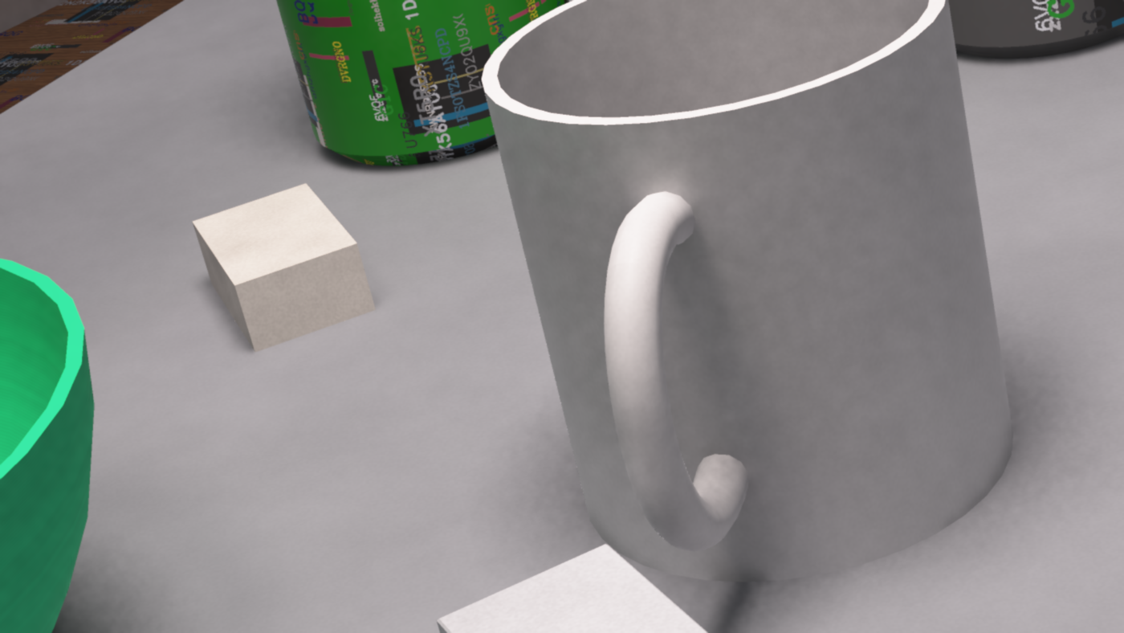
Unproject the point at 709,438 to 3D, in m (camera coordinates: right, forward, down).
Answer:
(0.027, 0.418, 0.022)

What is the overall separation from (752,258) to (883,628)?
71mm

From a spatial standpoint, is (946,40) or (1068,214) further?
(1068,214)

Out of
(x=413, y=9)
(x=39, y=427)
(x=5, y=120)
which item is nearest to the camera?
(x=39, y=427)

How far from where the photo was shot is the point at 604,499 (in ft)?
1.465

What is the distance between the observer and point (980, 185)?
57.1 centimetres

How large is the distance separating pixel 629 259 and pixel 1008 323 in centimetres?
15.2

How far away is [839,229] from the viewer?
401mm

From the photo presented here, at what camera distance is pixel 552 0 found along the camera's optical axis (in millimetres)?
669

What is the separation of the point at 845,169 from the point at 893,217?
0.050ft

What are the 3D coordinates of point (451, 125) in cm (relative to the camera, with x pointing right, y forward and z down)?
(-3.2, 65.9, -5.5)

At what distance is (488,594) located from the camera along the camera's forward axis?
1.468ft

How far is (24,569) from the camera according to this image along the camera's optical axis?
381 millimetres

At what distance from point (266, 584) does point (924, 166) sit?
0.535 ft

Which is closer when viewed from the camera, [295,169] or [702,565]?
[702,565]

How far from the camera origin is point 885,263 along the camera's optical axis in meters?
0.407

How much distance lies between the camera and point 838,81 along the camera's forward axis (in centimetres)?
39.1
